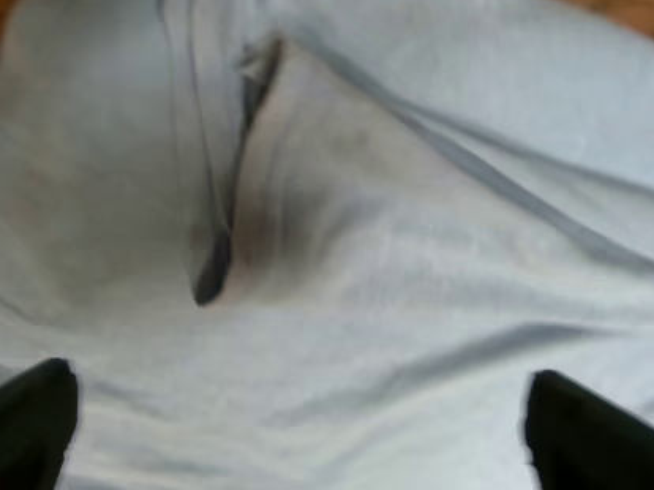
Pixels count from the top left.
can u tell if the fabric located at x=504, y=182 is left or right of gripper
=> right
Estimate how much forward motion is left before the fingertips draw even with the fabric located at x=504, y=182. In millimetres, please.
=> 100
